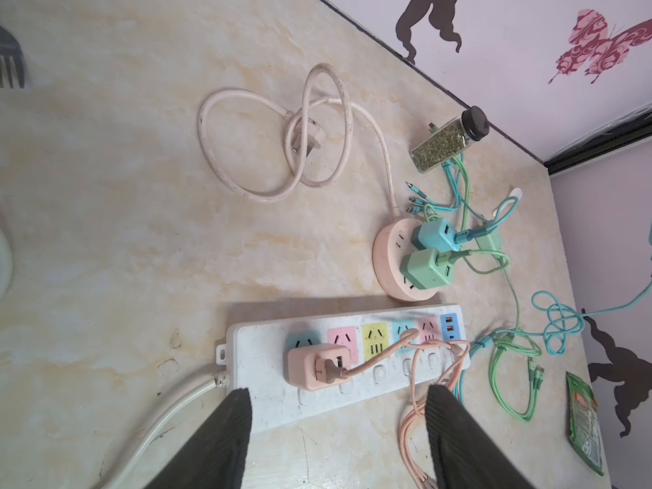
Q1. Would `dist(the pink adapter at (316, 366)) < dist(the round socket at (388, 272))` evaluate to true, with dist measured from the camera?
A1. yes

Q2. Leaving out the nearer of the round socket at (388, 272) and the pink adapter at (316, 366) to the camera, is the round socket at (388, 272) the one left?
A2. yes

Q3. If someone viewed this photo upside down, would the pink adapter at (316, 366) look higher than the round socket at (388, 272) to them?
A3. yes

